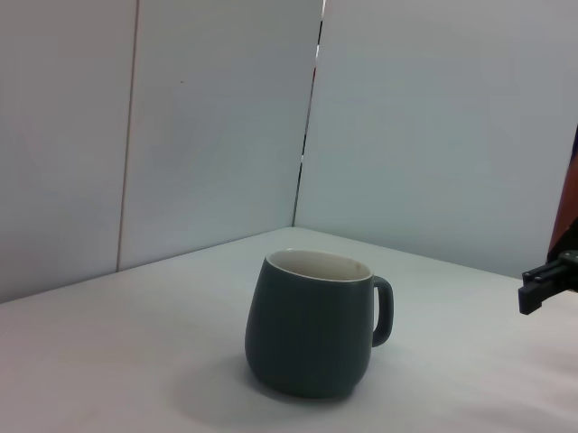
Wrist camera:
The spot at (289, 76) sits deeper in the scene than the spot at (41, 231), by 32.4 cm.
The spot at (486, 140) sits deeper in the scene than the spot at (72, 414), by 46.9 cm.
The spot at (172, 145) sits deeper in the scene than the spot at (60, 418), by 28.9 cm.
